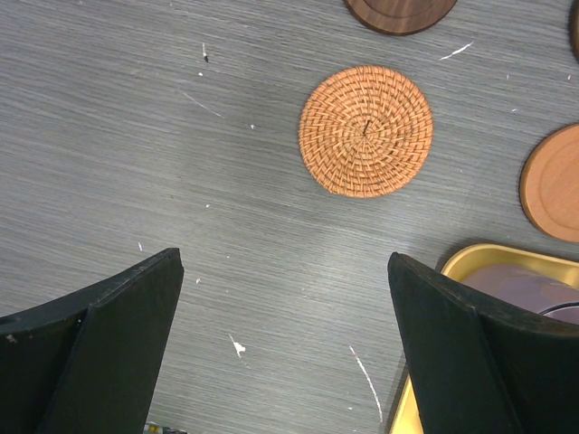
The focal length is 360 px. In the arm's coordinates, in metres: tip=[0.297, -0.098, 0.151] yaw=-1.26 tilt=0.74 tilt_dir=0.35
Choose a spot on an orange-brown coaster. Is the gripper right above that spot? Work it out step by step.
Orange-brown coaster: pixel (549, 180)
Going straight down, the gripper lands at: (292, 216)
Error right in the picture ≈ 0.192 m
Error up in the picture ≈ 0.033 m
Picture right, in the arm's axes = (cos(yaw), sin(yaw)) = (cos(-1.26), sin(-1.26)) = (0.306, -0.952)
Picture up, in the arm's axes = (-sin(yaw), cos(yaw)) = (0.952, 0.306)
Move = error right × picture right + error up × picture up = 0.192 × (0.306, -0.952) + 0.033 × (0.952, 0.306) = (0.090, -0.173) m
Goal = tip + move = (0.297, -0.098) + (0.090, -0.173) = (0.387, -0.271) m
Length of the move = √(0.090² + (-0.173)²) = 0.195 m
Lined up (within 0.02 m)? 0.195 ≥ 0.02, so no
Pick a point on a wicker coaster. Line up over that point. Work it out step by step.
Wicker coaster: pixel (366, 119)
Going straight down, the gripper lands at: (292, 216)
Error right in the picture ≈ 0.055 m
Error up in the picture ≈ 0.075 m
Picture right, in the arm's axes = (cos(yaw), sin(yaw)) = (cos(-1.26), sin(-1.26)) = (0.306, -0.952)
Picture up, in the arm's axes = (-sin(yaw), cos(yaw)) = (0.952, 0.306)
Move = error right × picture right + error up × picture up = 0.055 × (0.306, -0.952) + 0.075 × (0.952, 0.306) = (0.088, -0.029) m
Goal = tip + move = (0.297, -0.098) + (0.088, -0.029) = (0.385, -0.127) m
Length of the move = √(0.088² + (-0.029)²) = 0.093 m
Lined up before the move (within 0.02 m)? 0.093 ≥ 0.02, so no
